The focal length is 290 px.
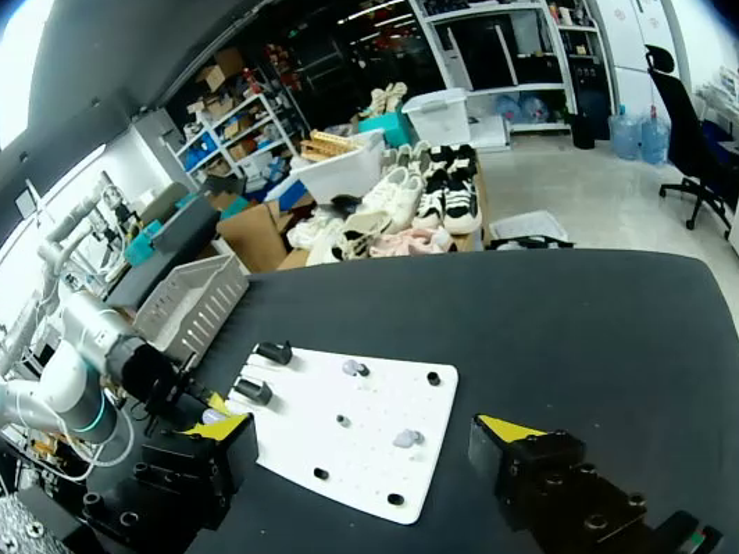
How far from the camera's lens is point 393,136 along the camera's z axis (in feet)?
4.367

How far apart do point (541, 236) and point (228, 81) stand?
3819 mm

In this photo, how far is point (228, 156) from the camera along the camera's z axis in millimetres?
3608

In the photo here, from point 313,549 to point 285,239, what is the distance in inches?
69.77

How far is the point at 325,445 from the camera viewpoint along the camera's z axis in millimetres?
258

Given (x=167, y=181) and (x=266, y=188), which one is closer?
(x=266, y=188)

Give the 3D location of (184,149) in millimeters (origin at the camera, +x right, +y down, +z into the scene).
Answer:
(-2929, -2159, 3715)

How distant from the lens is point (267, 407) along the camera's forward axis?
32.2 centimetres

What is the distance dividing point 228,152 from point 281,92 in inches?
49.21

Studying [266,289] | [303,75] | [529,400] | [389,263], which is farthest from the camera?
[303,75]

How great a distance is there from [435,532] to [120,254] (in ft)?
14.945

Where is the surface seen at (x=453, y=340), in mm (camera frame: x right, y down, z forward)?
(92, 68, 304)

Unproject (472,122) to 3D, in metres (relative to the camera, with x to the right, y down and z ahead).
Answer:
(0.592, -0.908, 1.459)

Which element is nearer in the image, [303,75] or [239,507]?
[239,507]

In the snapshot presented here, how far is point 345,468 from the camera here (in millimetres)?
232

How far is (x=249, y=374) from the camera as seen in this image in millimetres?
377

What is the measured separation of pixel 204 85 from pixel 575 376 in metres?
5.106

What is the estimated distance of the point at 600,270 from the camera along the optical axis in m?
0.283

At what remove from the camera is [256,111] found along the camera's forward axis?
3145mm

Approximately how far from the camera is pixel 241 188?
3584mm

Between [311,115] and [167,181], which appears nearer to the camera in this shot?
[311,115]

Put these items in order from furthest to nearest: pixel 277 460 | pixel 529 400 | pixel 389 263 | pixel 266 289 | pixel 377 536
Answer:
pixel 266 289 → pixel 389 263 → pixel 277 460 → pixel 529 400 → pixel 377 536

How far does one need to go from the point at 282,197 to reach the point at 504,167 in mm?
1794
